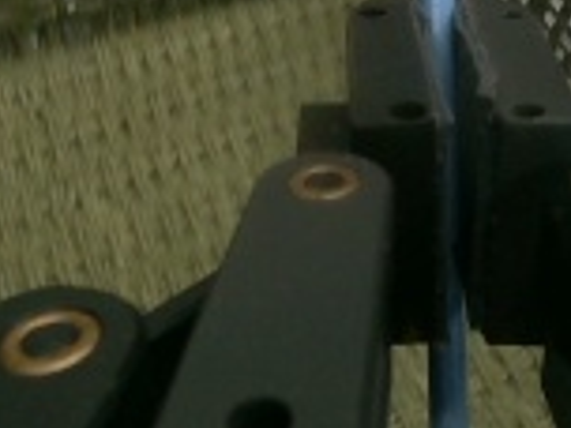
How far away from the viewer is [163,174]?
12.81 inches

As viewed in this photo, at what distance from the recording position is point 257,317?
63mm

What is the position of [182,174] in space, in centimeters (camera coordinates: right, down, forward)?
(-3.9, -1.6, 32.6)

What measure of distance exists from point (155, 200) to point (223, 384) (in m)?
0.267

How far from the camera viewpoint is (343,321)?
6.2cm

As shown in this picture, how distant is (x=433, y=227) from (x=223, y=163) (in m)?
0.243

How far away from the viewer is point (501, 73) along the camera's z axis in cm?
9.2

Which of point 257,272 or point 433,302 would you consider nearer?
point 257,272

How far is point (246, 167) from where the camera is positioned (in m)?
0.329

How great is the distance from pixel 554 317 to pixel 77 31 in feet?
1.015

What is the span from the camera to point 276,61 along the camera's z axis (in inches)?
14.01

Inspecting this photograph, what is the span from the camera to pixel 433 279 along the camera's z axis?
93mm

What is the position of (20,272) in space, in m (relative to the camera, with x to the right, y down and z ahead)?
(-0.092, 0.020, 0.305)

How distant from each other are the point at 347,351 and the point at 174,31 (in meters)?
0.320

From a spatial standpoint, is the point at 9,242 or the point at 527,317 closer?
the point at 527,317

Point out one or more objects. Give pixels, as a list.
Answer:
- blue wire (437,28)

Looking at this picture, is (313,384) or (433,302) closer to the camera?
(313,384)

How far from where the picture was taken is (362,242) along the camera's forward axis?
0.070m
